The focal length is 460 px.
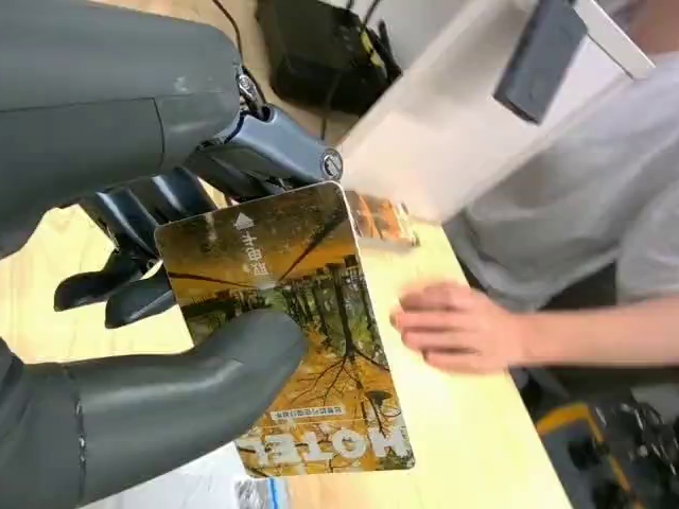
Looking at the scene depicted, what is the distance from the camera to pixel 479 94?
0.352 metres

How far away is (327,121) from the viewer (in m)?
0.455

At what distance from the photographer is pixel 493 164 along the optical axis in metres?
0.433

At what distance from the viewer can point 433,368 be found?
1.258ft

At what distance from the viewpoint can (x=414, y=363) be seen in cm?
37.0

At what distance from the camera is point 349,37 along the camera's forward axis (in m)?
0.483

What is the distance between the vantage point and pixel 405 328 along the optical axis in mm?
378
